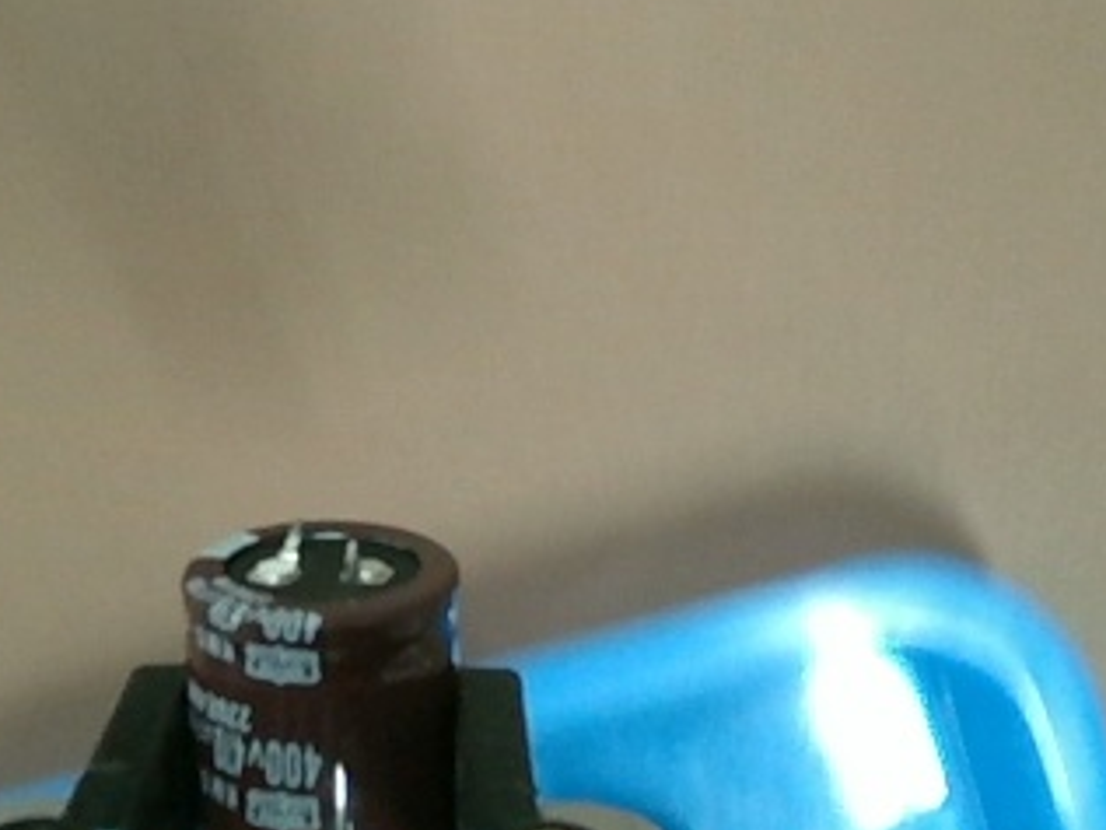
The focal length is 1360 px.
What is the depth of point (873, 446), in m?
0.28
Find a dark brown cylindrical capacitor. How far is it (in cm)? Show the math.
Pixel: (316, 758)
Edge pixels: (197, 770), (453, 770)
Size in the image = 453 − 197 = 256 px
Physical size ≈ 2.7 cm
Depth = focal length × physical size ÷ size in the image = 1360 × 2.7 ÷ 256 = 14.3 cm
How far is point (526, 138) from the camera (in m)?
0.28
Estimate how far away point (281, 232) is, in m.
0.28
